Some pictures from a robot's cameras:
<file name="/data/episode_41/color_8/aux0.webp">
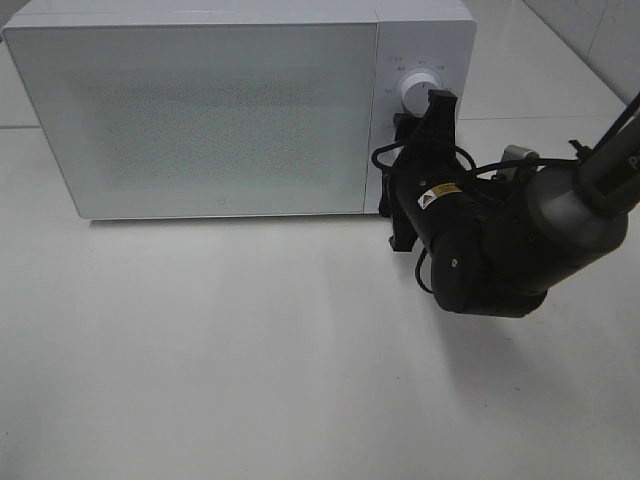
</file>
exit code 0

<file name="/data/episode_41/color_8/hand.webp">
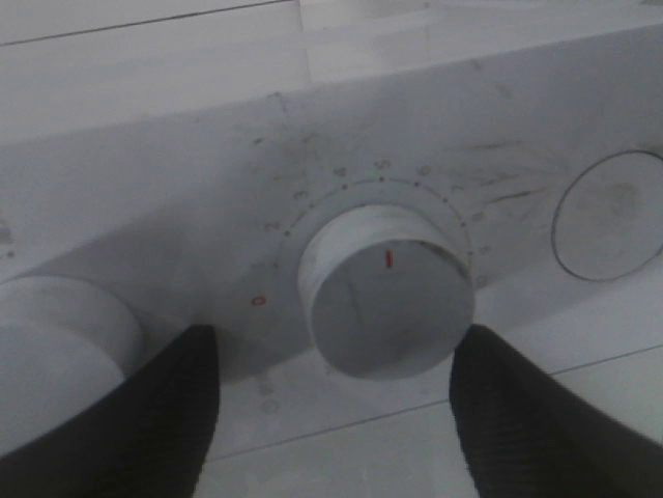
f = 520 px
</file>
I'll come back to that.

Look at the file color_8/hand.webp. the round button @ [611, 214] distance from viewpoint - 0.130 m
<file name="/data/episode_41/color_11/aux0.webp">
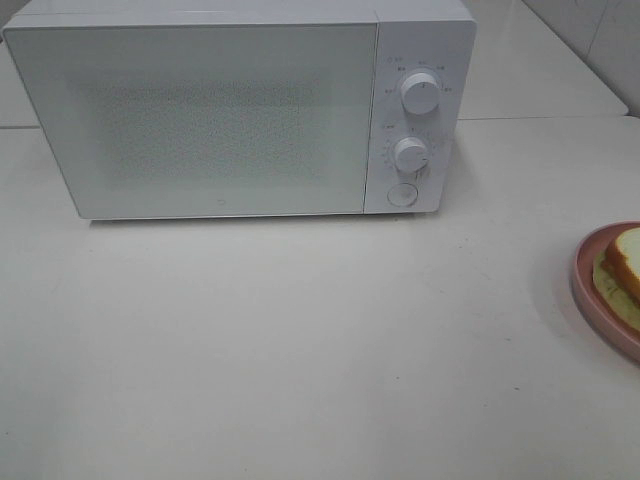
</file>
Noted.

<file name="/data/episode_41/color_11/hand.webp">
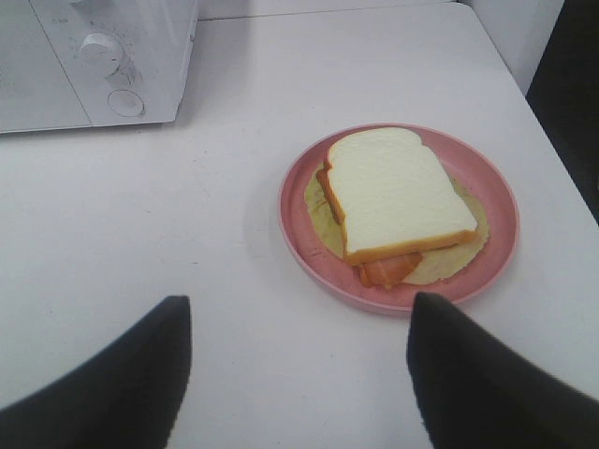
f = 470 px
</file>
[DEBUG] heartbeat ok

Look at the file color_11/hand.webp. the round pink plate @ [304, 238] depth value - 0.418 m
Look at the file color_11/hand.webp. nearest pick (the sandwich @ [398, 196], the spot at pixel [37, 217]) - The sandwich @ [398, 196]
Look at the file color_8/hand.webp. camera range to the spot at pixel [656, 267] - 0.140 m
